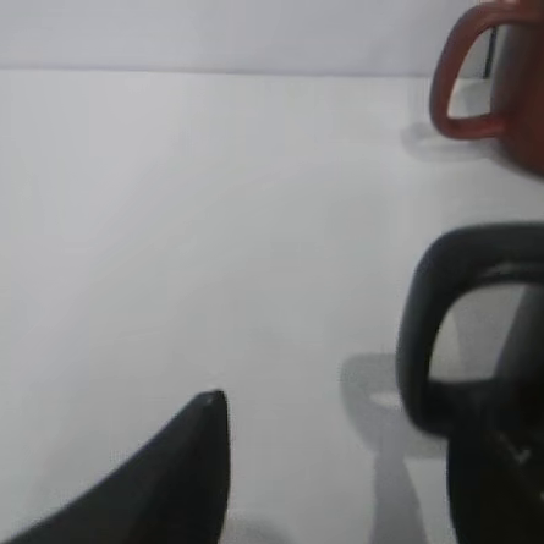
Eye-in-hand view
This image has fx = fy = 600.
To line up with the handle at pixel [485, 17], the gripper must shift right.
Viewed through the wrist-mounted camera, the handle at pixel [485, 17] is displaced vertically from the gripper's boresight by 84 millimeters up.
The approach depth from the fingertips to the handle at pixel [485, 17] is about 157 millimeters.
